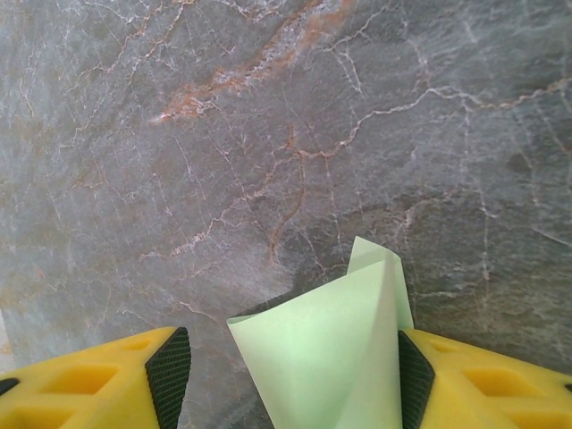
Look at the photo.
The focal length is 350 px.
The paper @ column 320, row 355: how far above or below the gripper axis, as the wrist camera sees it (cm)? down 1.5
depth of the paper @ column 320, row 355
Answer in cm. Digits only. 10.8
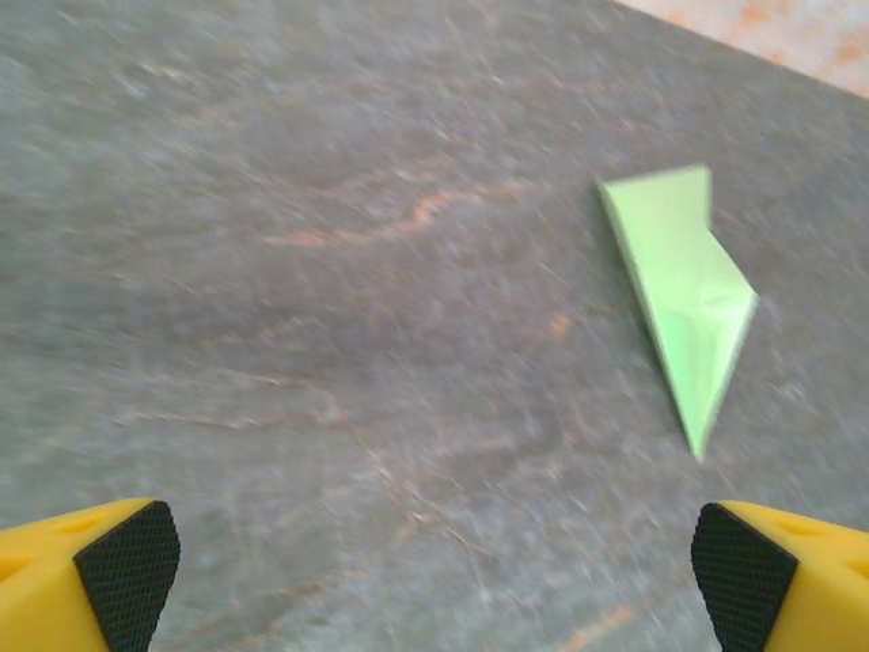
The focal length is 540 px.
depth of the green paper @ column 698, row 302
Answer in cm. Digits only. 36.8
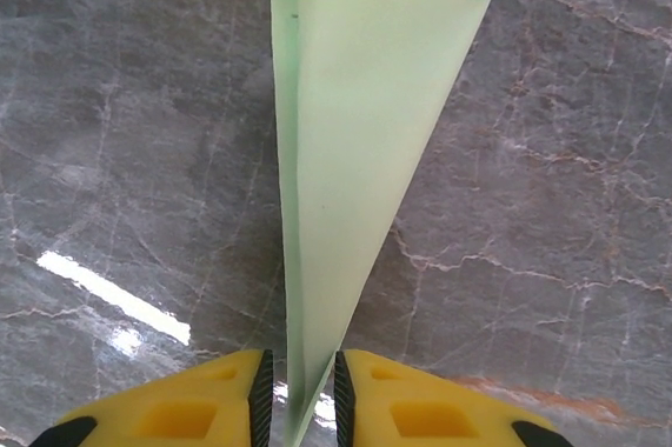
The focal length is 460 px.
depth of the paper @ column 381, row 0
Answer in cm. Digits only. 8.8
